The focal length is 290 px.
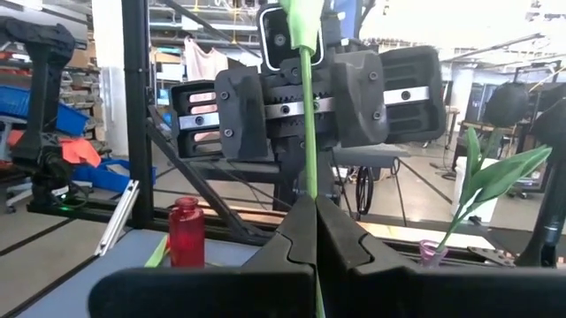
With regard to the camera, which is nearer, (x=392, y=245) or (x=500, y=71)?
(x=392, y=245)

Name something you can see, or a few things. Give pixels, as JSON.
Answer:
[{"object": "flower", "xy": [309, 132]}]

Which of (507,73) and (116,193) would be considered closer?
(116,193)

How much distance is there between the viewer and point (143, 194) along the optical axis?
59.3cm

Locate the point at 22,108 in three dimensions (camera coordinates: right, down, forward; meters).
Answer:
(-2.055, -0.406, 2.191)

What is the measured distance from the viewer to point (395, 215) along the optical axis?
2848mm

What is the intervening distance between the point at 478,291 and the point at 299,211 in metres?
0.058

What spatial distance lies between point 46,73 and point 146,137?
0.272 metres

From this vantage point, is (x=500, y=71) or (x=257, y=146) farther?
(x=500, y=71)

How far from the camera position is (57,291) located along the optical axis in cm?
41.6

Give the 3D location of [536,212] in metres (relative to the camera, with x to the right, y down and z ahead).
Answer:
(2.746, 0.574, 3.117)

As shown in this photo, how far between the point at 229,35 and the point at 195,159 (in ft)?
17.228

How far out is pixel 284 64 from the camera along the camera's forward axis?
0.658ft

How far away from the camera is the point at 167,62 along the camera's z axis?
477.6cm

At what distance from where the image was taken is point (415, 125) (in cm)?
19.2

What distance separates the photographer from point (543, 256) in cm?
209.2

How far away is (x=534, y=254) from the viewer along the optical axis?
2.084m

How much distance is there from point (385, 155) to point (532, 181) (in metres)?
3.799
